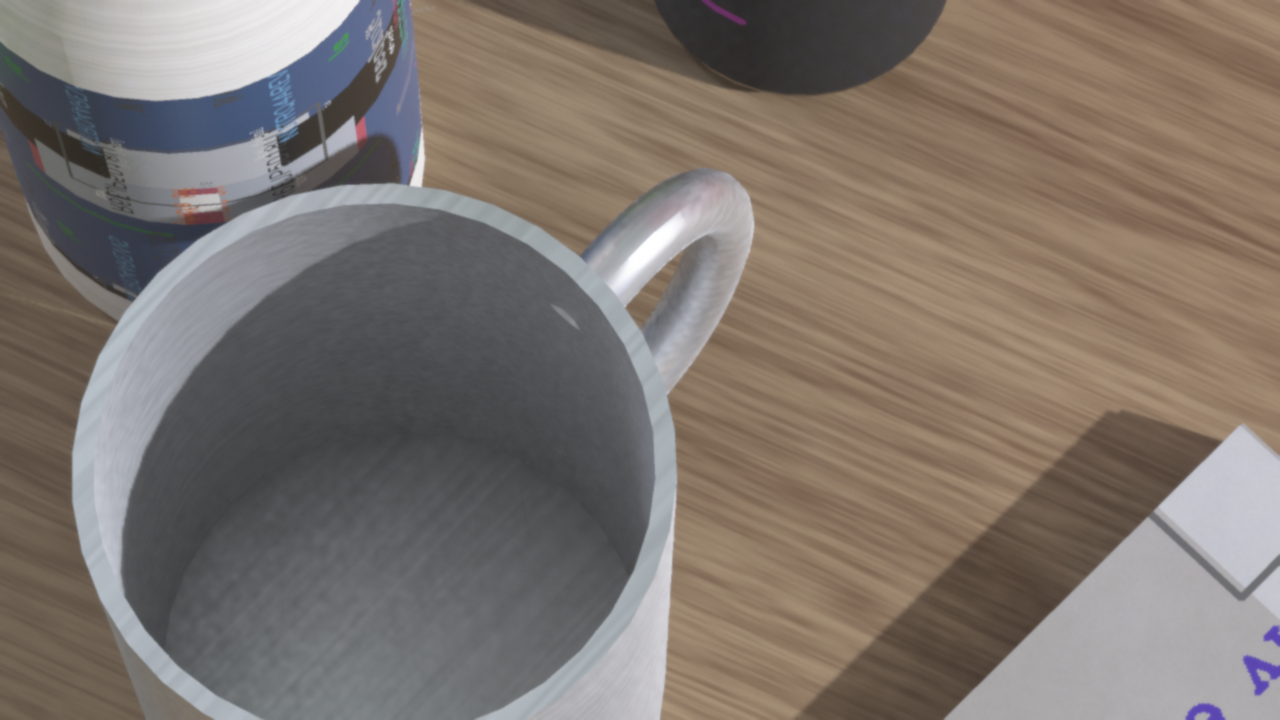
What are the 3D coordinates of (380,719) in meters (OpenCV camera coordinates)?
(-0.042, 0.058, 0.721)

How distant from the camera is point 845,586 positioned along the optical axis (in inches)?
28.85

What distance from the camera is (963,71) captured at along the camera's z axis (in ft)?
2.501

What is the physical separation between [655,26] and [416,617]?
0.369 ft

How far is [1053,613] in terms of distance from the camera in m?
0.719

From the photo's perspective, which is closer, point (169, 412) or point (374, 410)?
point (169, 412)

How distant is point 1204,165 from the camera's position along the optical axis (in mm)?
757

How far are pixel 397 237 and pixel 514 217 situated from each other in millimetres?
22

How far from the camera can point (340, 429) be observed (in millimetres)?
729

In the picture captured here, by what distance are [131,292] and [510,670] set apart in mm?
87

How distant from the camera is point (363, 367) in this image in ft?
2.305

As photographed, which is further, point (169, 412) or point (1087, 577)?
point (1087, 577)

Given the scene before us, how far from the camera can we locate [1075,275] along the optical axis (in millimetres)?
751

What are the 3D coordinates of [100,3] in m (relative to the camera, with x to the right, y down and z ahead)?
(-0.075, -0.049, 0.620)

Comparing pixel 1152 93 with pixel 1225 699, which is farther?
pixel 1152 93

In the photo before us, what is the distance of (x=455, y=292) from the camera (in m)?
0.667

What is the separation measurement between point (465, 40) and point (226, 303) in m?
0.124

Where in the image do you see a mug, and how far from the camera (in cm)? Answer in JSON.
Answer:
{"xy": [401, 458], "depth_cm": 73.5}
